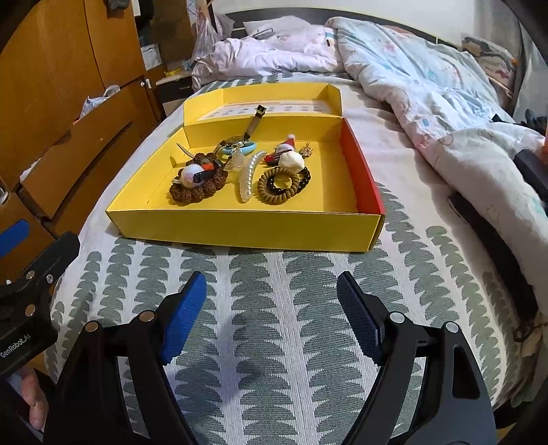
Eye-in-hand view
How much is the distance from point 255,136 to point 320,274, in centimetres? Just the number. 29.6
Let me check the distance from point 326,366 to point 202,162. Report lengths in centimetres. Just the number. 29.5
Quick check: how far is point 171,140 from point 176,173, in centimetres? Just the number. 7.3
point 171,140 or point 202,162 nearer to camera point 202,162
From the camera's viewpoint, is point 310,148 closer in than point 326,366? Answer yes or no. no
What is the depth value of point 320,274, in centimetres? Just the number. 20.1
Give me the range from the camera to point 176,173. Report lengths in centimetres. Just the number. 35.4
